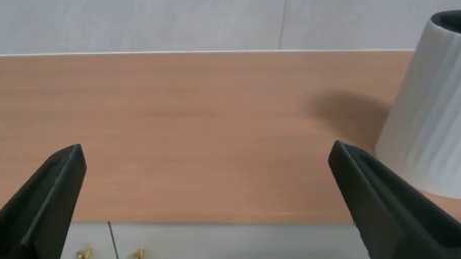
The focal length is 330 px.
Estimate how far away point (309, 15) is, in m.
0.830
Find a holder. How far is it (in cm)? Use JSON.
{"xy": [456, 103], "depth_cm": 37.1}
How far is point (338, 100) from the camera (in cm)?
65.6
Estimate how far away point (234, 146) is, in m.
0.543
